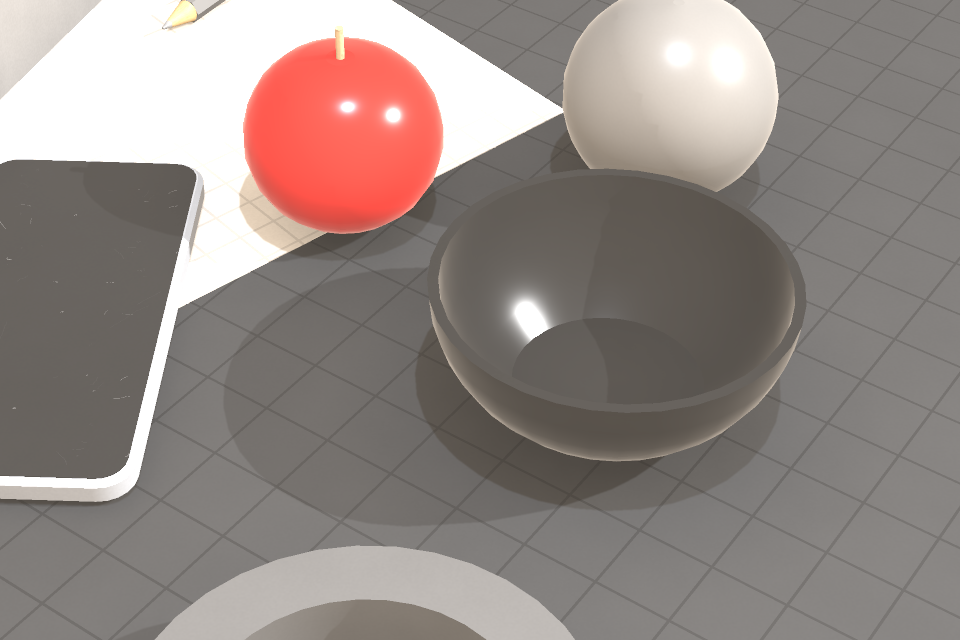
How far is the bowl at 615,310 from me, looking through this camera?
a: 535 mm b: 1002 mm
a
Estimate the camera's range to the ball at 671,91.
a: 296 mm b: 90 mm c: 537 mm d: 163 mm
c
What distance is the surface at 241,298 from the camera at?
a: 545 mm b: 1059 mm
a
what is distance of the surface at 504,631 to the camera
a: 153 mm b: 421 mm c: 698 mm d: 254 mm
b
So how far is the bowl at 615,310 from the surface at 386,148?
a: 82 mm b: 55 mm c: 37 mm d: 121 mm
a
